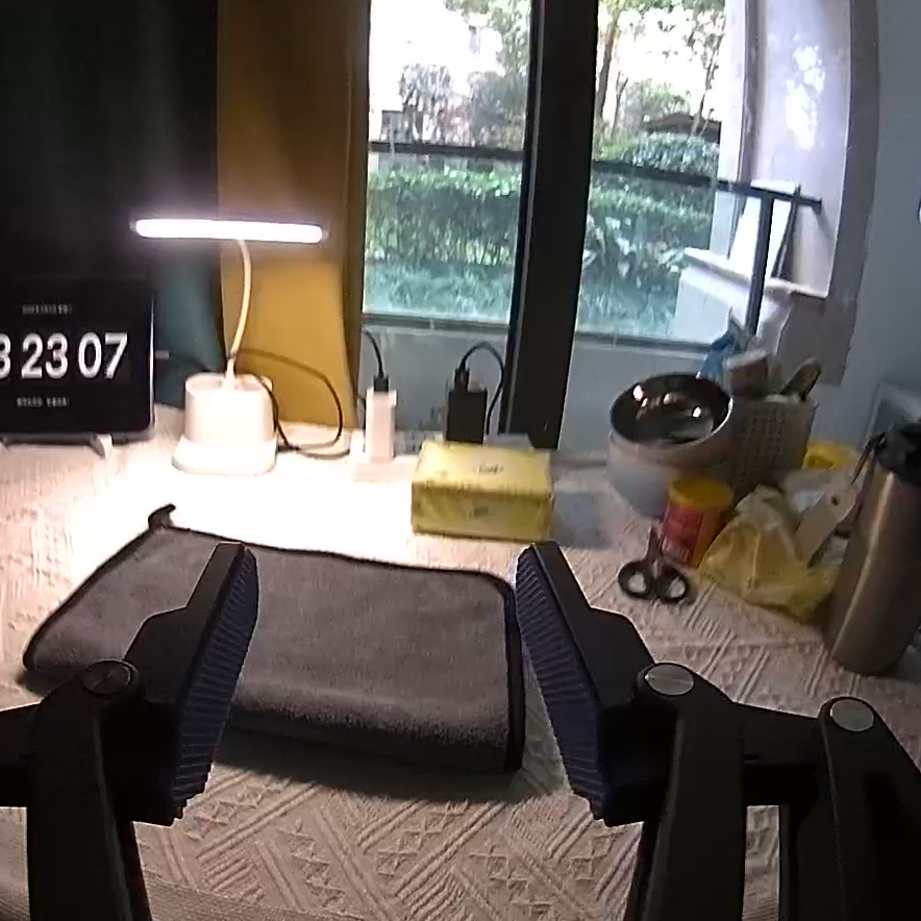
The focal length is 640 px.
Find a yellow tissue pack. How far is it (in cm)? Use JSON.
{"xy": [481, 490], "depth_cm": 52.2}
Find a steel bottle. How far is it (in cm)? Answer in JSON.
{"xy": [896, 550], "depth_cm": 30.6}
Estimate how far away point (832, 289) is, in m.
1.909
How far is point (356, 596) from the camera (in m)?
0.440
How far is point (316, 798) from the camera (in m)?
0.280
